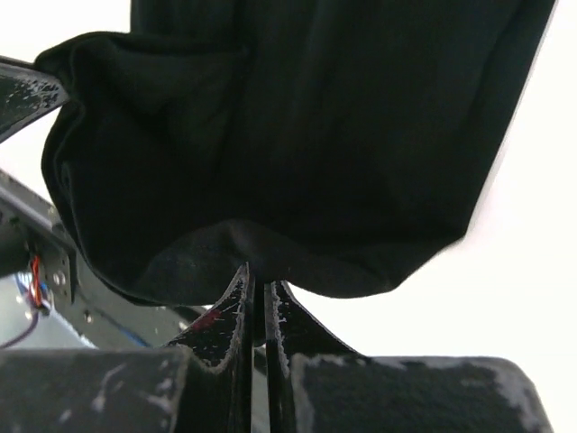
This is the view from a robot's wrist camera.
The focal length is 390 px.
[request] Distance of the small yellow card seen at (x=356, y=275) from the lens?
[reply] not in frame
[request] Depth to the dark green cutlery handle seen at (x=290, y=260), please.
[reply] can't see any dark green cutlery handle
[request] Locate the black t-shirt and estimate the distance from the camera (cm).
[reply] (x=296, y=135), 21.0 centimetres
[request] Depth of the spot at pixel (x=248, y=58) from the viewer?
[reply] 21.6 centimetres
